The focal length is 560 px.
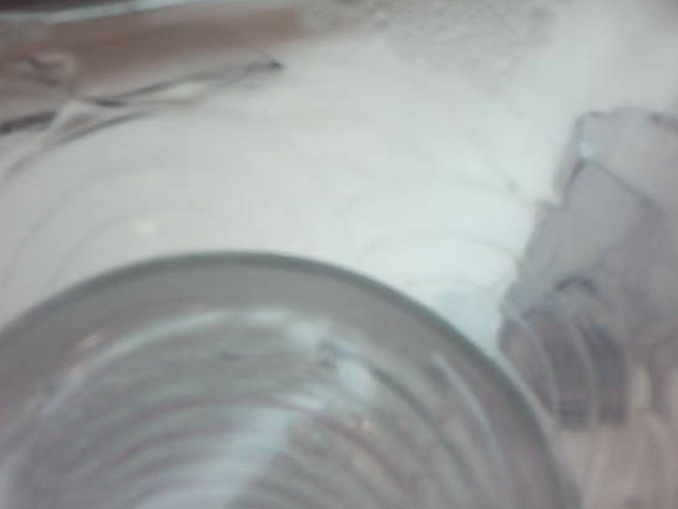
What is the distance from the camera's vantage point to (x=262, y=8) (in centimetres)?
54.4

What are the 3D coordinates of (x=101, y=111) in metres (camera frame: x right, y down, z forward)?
(-0.148, -0.089, 0.353)

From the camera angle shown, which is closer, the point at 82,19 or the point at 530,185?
the point at 530,185

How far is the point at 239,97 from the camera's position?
397 millimetres

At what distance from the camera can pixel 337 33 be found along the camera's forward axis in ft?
1.719

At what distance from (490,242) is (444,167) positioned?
0.076 meters

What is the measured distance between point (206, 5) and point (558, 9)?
43.3 centimetres

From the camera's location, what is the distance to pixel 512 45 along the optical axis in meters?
0.568

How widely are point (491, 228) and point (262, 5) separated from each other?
362 mm

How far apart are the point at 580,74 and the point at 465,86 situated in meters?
0.138

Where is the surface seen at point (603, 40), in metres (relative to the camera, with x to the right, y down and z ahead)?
(0.290, -0.235, 0.622)

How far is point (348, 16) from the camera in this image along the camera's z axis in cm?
56.2

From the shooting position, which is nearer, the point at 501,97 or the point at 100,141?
the point at 100,141

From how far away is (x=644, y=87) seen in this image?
53.1cm

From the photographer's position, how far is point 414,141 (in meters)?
0.386

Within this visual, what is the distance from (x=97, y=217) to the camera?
277 mm

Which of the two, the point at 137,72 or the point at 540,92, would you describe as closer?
the point at 137,72
